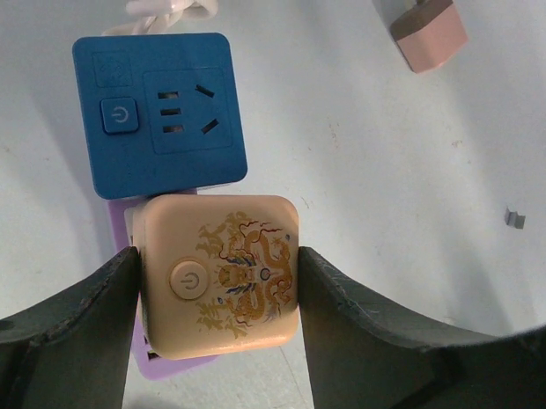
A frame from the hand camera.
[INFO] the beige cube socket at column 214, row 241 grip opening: 5.3 cm.
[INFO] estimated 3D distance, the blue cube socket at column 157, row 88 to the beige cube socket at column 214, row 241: 6.1 cm.
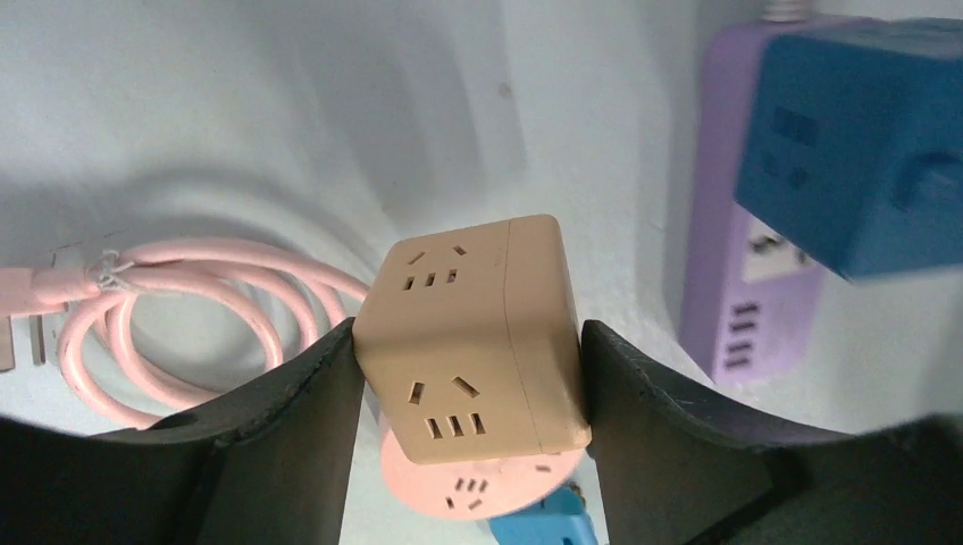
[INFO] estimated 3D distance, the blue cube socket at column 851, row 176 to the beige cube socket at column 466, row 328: 10.9 cm.
